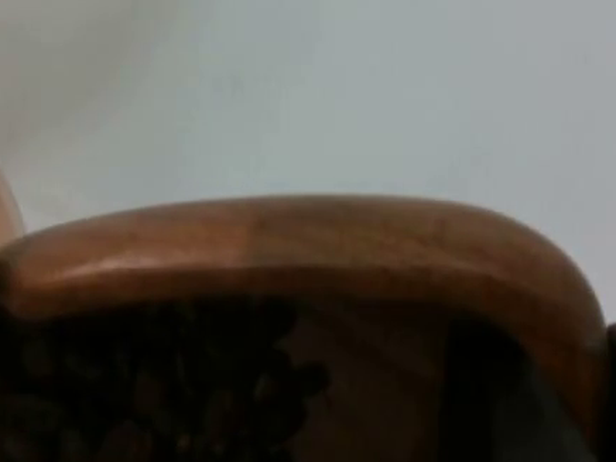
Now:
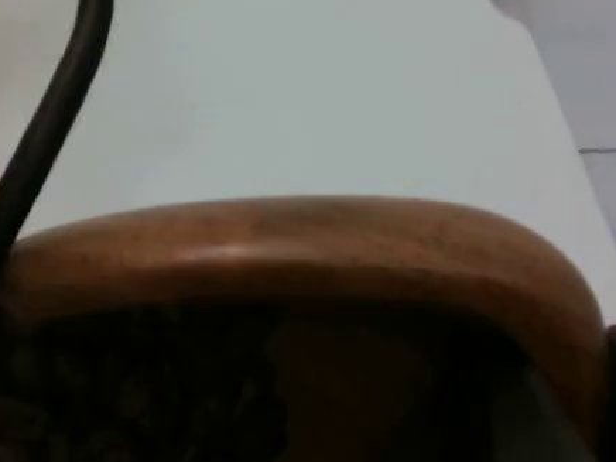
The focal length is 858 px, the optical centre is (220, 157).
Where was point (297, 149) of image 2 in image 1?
[362, 77]
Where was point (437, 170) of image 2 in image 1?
[525, 68]
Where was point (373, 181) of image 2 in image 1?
[454, 94]
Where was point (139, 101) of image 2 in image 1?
[182, 60]
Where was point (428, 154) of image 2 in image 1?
[513, 54]
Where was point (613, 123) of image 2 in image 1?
out of view
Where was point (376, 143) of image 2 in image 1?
[451, 53]
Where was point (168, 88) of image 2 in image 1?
[211, 41]
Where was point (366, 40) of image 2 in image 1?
out of view
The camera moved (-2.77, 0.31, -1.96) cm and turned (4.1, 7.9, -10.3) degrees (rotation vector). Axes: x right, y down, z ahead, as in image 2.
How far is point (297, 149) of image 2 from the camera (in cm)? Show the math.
In image 1: (362, 77)
Lens distortion: small
Without the rotation = (362, 77) rotated by (-4.1, -7.9, 10.3) degrees = (249, 155)
Shift in x = 249 - 297 = -48 px
Pixels from centre = 249 - 220 = 29 px
Depth = (focal length * move right - pixels from centre * move ahead) / shift = (858 * (-2.77) - 29 * (-1.96)) / (-48) = (-2376.66 - (-56.84)) / (-48) = -2319.82 / (-48) = 48.3 cm
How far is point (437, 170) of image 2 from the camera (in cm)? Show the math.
In image 1: (525, 68)
Lens distortion: small
Without the rotation = (525, 68) rotated by (-4.1, -7.9, 10.3) degrees = (402, 175)
Shift in x = 402 - 437 = -35 px
Pixels from centre = 402 - 220 = 182 px
Depth = (focal length * move right - pixels from centre * move ahead) / shift = (858 * (-2.77) - 182 * (-1.96)) / (-35) = (-2376.66 - (-356.72)) / (-35) = -2019.94 / (-35) = 57.7 cm
